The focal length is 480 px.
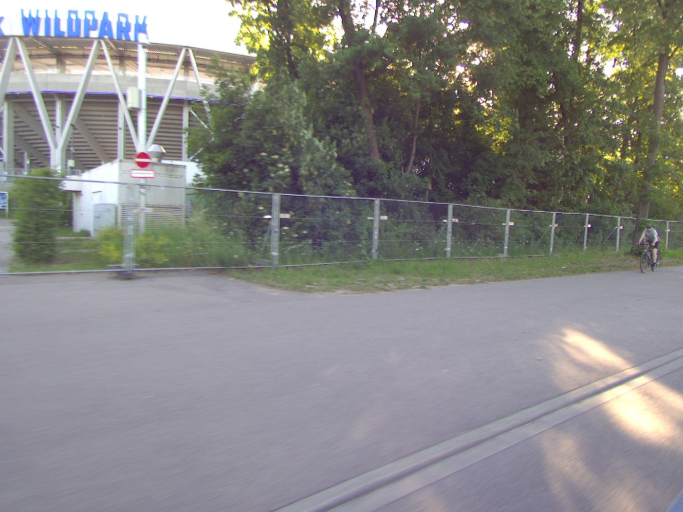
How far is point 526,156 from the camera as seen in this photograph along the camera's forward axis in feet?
78.2

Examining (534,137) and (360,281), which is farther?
(534,137)

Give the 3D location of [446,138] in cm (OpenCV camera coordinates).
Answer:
(512, -553, 2373)

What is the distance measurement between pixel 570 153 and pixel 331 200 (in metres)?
16.4

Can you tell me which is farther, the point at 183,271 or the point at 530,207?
the point at 530,207

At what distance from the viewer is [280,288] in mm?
9513

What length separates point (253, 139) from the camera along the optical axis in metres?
13.6

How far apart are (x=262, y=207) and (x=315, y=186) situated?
174 cm

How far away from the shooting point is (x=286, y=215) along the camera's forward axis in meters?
12.2

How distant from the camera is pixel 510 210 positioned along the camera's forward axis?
21278 millimetres

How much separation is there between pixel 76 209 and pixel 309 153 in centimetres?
1848

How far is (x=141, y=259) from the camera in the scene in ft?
37.0

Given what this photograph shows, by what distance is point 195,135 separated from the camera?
14.8 metres

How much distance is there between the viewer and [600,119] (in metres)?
27.2

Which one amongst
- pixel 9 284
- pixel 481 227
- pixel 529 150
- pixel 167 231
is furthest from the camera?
pixel 529 150

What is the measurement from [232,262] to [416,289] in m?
4.43

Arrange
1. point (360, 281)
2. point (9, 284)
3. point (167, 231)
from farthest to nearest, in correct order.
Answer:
point (167, 231) → point (360, 281) → point (9, 284)

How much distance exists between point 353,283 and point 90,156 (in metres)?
78.7

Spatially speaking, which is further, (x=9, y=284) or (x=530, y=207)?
(x=530, y=207)

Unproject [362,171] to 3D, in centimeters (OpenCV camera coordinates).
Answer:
(80, -318, 1885)

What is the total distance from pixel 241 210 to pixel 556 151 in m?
18.9

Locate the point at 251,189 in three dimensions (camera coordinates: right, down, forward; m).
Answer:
(-2.68, -1.90, 14.24)

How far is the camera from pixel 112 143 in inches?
2851
